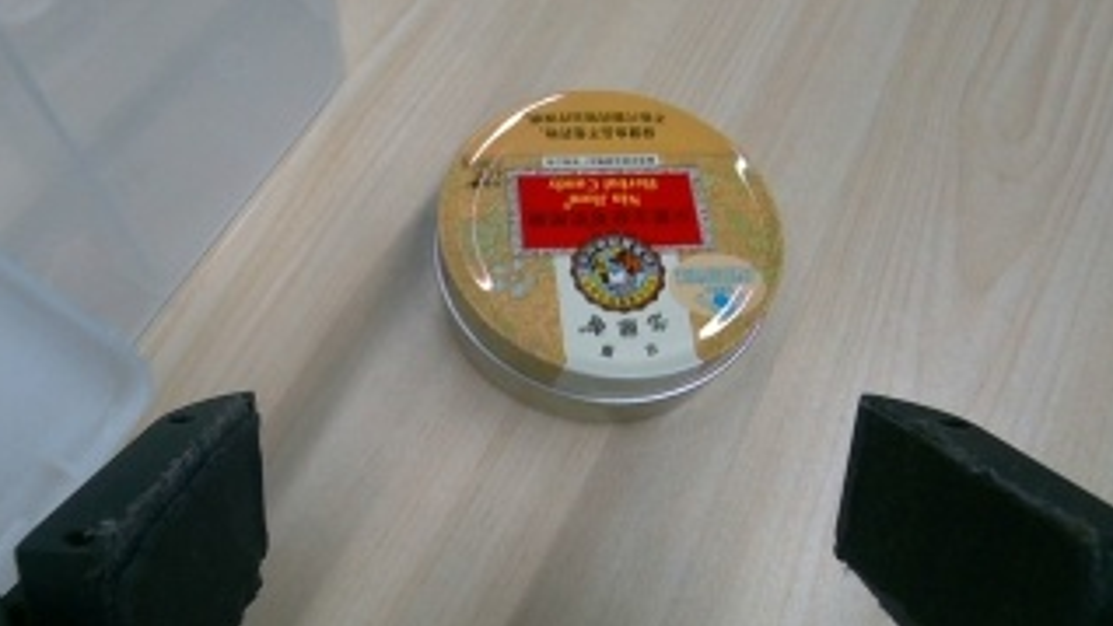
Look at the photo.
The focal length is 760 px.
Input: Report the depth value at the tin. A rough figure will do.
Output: 15 cm
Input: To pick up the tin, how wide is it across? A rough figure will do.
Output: 7 cm
